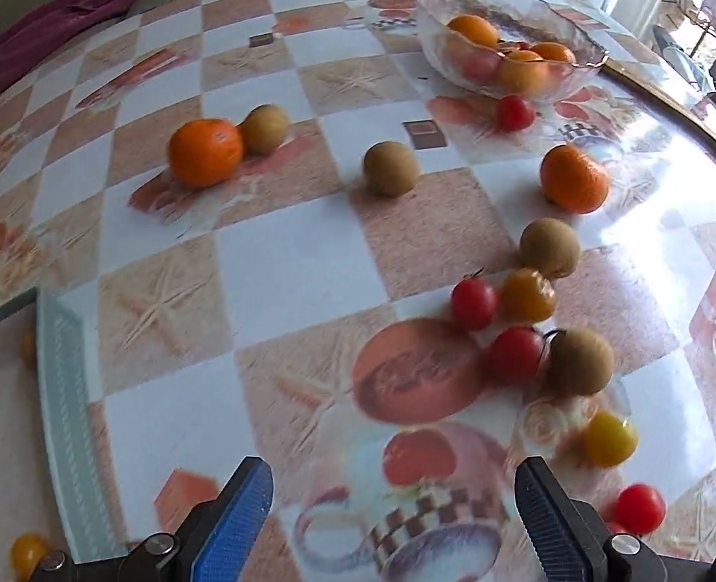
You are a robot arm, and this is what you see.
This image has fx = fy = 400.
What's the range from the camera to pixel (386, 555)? 119 mm
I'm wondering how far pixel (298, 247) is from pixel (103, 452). 124 mm
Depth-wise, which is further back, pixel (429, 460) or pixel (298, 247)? Pixel (298, 247)
